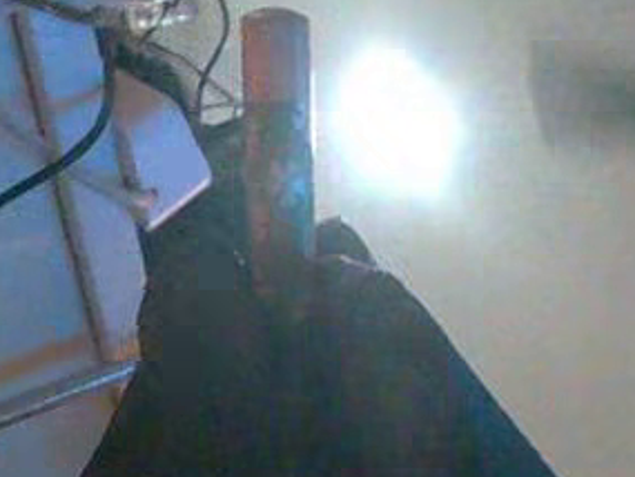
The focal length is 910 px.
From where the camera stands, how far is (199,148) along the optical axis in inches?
21.69

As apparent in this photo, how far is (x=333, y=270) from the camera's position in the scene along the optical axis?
91 millimetres

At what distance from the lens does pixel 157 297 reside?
0.089 metres

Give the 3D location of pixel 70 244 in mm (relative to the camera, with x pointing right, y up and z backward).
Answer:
(-160, -5, -568)

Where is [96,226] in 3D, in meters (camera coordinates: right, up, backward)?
(-0.139, 0.006, -0.555)

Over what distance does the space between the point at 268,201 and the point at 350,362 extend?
0.022 m

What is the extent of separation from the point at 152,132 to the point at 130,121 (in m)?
0.015

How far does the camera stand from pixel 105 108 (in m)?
0.498

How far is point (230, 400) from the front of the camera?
0.236ft

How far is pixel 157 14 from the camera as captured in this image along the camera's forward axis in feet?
1.815

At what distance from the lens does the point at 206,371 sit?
0.075 meters

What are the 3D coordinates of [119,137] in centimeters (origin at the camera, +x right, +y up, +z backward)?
(-11.9, 5.9, -52.8)

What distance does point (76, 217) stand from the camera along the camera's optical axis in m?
0.550

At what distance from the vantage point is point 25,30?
0.484m
